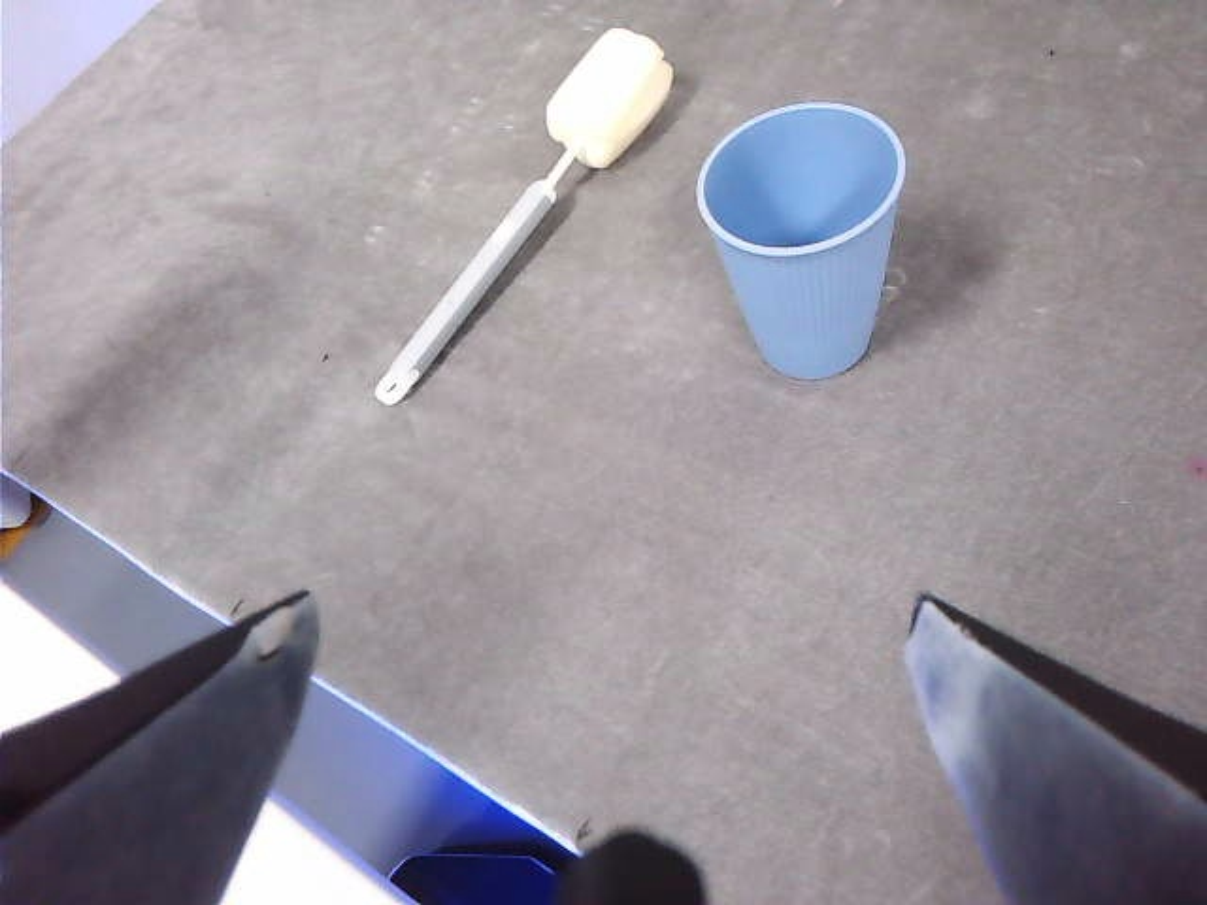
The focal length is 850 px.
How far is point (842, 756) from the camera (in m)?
0.328
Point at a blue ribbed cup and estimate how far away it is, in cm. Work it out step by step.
Pixel: (798, 189)
Edge pixels: (765, 356), (816, 103)
Size in the image = √((816 − 765)² + (356 − 103)²) = 258 px
Real size ≈ 11.4 cm
Distance = focal length × real size ÷ size in the image = 850 × 11.4 ÷ 258 = 37.6 cm
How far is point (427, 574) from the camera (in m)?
0.420
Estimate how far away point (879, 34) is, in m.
0.525
